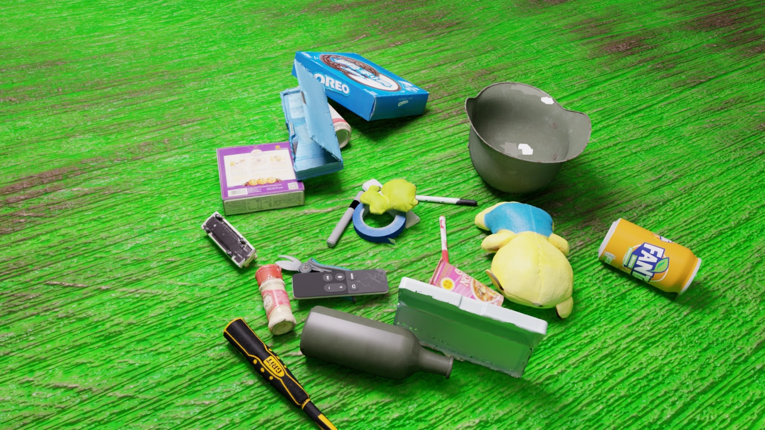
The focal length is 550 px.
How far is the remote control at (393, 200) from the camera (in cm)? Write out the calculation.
Edge pixels: (360, 196), (419, 221)
Real size across the view ≈ 11.7 cm
Size in pixels = √((419 − 360)² + (221 − 196)²) = 64 px
Depth = focal length × real size / size in pixels = 550 × 11.7 / 64 = 100.5 cm
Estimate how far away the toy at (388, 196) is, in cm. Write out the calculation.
Edge pixels: (360, 201), (415, 193)
Real size across the view ≈ 9.8 cm
Size in pixels = √((415 − 360)² + (201 − 193)²) = 56 px
Depth = focal length × real size / size in pixels = 550 × 9.8 / 56 = 96.2 cm
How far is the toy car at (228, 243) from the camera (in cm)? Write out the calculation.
Edge pixels: (207, 218), (251, 261)
Real size across the view ≈ 10.0 cm
Size in pixels = √((251 − 207)² + (261 − 218)²) = 62 px
Depth = focal length × real size / size in pixels = 550 × 10.0 / 62 = 88.7 cm
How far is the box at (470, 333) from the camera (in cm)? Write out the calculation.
Edge pixels: (398, 293), (543, 338)
Real size across the view ≈ 20.9 cm
Size in pixels = √((543 − 398)² + (338 − 293)²) = 152 px
Depth = focal length × real size / size in pixels = 550 × 20.9 / 152 = 75.6 cm
